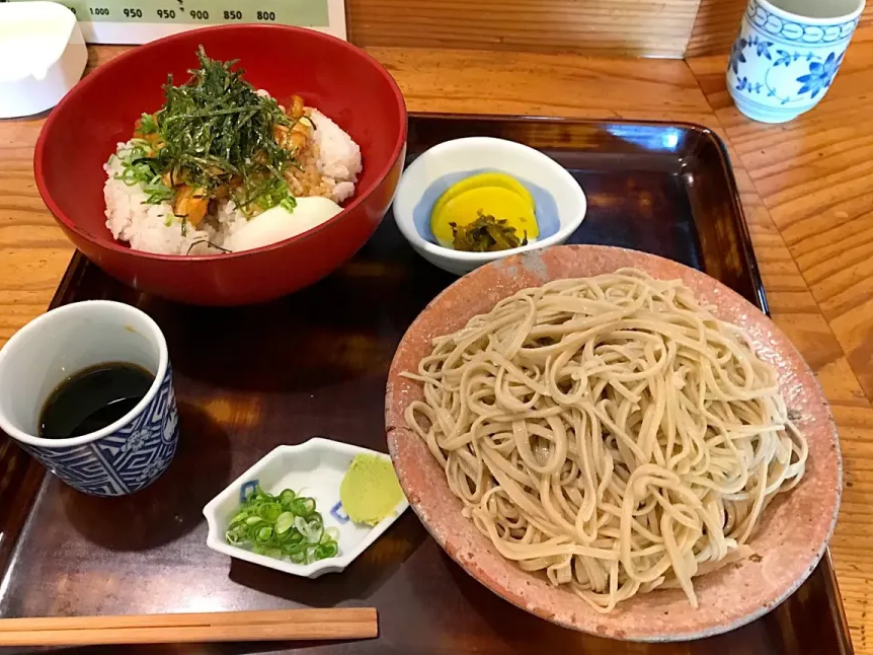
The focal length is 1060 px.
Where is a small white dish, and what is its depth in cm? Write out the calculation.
Position in the image: (306, 482)
Edges: (203, 510), (405, 500)
Apparent size = sqrt((405 - 203)^2 + (510 - 500)^2) = 202 px
True size ≈ 9.9 cm
Distance = focal length * true size / apparent size = 1060 * 9.9 / 202 = 52.0 cm
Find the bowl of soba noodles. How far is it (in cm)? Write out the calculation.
Position in the image: (613, 444)
Edges: (398, 347), (827, 537)
Apparent size = sqrt((827 - 398)^2 + (537 - 347)^2) = 469 px
True size ≈ 22.3 cm
Distance = focal length * true size / apparent size = 1060 * 22.3 / 469 = 50.4 cm
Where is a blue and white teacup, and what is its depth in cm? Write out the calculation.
Position in the image: (75, 354)
Edges: (34, 319), (150, 482)
Apparent size = sqrt((150 - 34)^2 + (482 - 319)^2) = 200 px
True size ≈ 9.4 cm
Distance = focal length * true size / apparent size = 1060 * 9.4 / 200 = 49.8 cm
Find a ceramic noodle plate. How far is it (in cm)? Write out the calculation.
Position in the image: (653, 610)
Edges: (398, 351), (815, 558)
Apparent size = sqrt((815 - 398)^2 + (558 - 351)^2) = 466 px
True size ≈ 20.7 cm
Distance = focal length * true size / apparent size = 1060 * 20.7 / 466 = 47.1 cm
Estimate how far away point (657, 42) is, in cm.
74.3
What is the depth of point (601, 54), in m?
0.754
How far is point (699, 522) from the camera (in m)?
0.475
